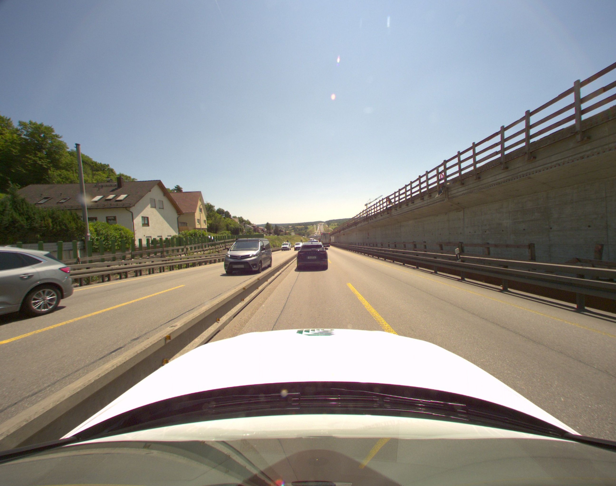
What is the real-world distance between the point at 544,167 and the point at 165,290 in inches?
549

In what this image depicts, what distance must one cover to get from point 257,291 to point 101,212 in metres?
33.6

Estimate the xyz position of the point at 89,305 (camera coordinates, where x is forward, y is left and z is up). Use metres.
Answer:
(6.22, 6.02, -1.70)

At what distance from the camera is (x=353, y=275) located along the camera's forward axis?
10472 millimetres

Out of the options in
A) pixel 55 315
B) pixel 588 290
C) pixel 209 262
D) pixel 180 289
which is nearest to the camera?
pixel 588 290

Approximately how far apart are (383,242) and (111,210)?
33681 mm

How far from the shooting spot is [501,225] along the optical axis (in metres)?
11.3

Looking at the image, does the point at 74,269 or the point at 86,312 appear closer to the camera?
the point at 86,312

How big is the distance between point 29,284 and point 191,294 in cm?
339

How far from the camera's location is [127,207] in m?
28.4

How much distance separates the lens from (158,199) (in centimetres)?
3540

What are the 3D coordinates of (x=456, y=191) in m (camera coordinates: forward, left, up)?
(13.08, -8.19, 2.79)

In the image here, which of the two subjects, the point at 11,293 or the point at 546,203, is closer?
the point at 11,293

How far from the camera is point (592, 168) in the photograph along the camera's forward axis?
23.4 ft

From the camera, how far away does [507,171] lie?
965 centimetres

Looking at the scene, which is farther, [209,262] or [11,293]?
[209,262]

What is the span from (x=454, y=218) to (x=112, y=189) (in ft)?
137

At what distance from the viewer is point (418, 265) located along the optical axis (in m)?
13.2

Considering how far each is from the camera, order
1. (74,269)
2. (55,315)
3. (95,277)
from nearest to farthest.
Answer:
1. (55,315)
2. (74,269)
3. (95,277)

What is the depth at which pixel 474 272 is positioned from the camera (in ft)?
26.4

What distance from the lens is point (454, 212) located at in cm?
1499

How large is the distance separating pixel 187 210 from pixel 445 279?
53672 millimetres

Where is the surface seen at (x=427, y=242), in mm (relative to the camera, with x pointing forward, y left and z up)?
(18730, -9367, -38)
